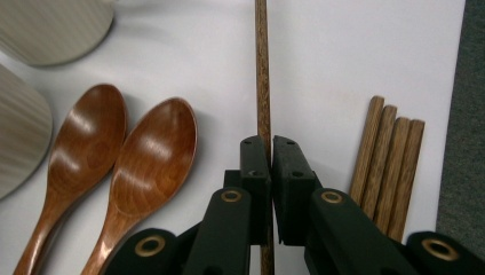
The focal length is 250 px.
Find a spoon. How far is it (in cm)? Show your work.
Location: (153, 163)
Opposite edges: (112, 176), (165, 202)
Span in pixels = sqrt((165 - 112)**2 + (202 - 176)**2) = 59 px
Physical span ~ 3.3 cm
Distance from the camera = focal length * physical span / span in pixels = 250 * 3.3 / 59 = 14.0 cm
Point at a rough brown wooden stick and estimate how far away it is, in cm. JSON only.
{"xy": [371, 127], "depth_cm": 14.1}
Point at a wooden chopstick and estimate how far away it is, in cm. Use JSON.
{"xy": [402, 126], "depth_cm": 14.0}
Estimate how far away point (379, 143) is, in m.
0.137
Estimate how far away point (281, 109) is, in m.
0.157
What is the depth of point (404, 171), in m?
0.132
